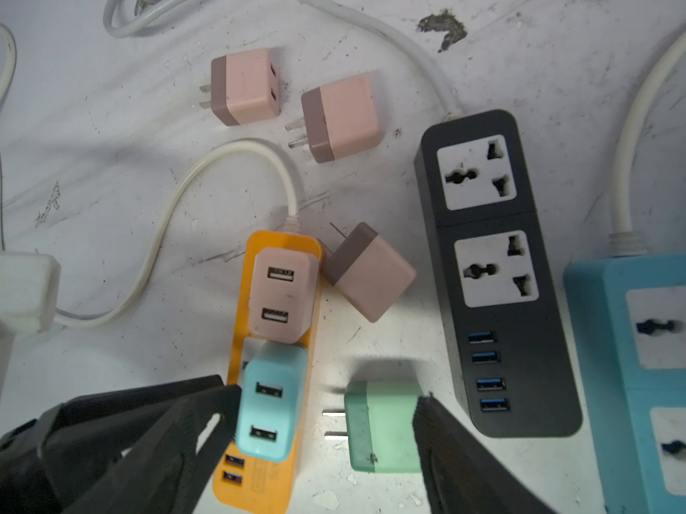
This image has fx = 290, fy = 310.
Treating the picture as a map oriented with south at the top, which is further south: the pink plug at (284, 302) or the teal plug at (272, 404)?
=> The pink plug
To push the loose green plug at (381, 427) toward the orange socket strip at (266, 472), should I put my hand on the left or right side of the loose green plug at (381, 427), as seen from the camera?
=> Right
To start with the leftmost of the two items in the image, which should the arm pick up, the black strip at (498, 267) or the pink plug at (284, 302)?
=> The pink plug
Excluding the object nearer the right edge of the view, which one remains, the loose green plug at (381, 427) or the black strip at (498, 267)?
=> The loose green plug
